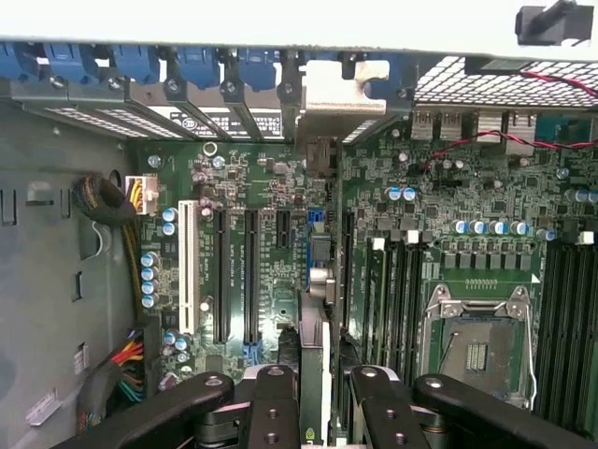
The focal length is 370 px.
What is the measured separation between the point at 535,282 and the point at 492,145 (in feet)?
0.342

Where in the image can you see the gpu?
[315,345]

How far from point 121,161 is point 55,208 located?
7.0 cm

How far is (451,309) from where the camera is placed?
9.69 inches

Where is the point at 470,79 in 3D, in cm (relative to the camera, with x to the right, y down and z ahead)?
(7.4, -6.4, 15.7)

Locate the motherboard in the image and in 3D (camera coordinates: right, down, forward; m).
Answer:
(262, 186), at (-0.024, -0.028, 0.241)

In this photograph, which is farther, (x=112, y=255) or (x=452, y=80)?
(x=112, y=255)

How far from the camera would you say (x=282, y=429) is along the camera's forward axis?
7.8cm

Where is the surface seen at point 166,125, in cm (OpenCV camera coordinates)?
(-6.6, -5.2, 18.4)

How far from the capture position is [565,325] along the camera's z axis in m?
0.254

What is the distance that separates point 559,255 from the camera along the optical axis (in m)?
0.247

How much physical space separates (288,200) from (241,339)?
99 millimetres

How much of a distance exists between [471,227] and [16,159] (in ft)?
0.813

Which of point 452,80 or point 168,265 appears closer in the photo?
point 452,80

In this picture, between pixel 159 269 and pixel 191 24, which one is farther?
pixel 159 269

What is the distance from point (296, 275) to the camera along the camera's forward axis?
247 millimetres

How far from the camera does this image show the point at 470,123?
0.723ft

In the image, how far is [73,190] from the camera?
0.585 feet

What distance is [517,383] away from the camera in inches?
10.09
